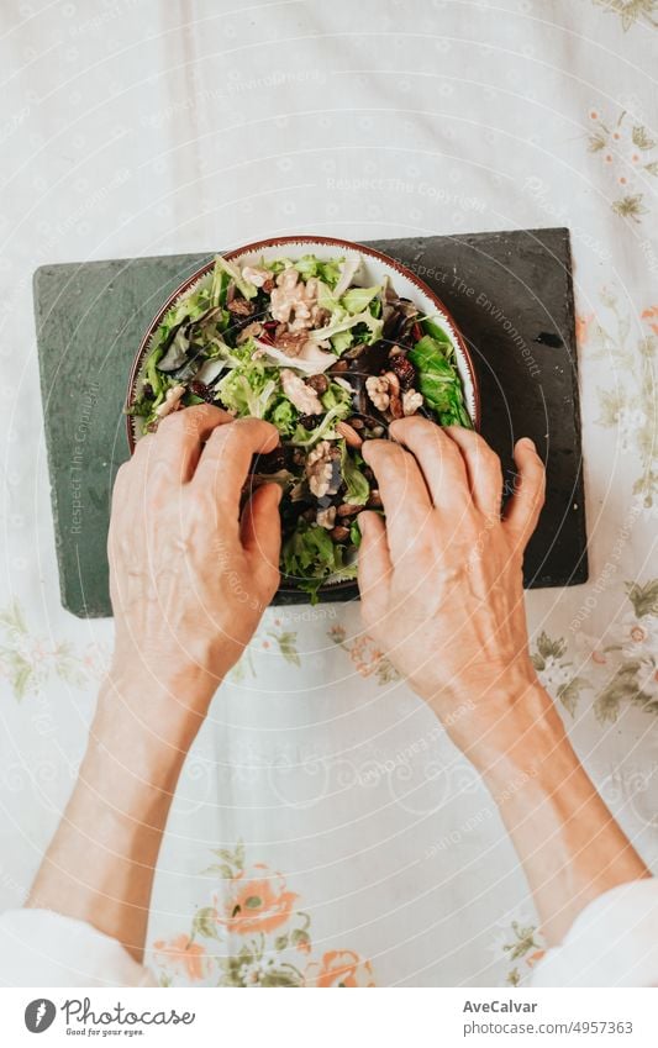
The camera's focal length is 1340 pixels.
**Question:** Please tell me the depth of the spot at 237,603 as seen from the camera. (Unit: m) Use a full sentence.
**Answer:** Along the camera's viewing axis, the spot at 237,603 is 0.708 m out.

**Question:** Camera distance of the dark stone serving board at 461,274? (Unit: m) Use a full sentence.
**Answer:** The dark stone serving board at 461,274 is at a depth of 0.787 m.

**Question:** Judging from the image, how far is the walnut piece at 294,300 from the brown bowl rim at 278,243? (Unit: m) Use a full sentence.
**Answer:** Between the walnut piece at 294,300 and the brown bowl rim at 278,243, the distance is 0.032 m.

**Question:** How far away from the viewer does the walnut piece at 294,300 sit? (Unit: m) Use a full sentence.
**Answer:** The walnut piece at 294,300 has a depth from the camera of 0.709 m.

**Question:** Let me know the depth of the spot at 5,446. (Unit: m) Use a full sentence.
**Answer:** Along the camera's viewing axis, the spot at 5,446 is 0.795 m out.

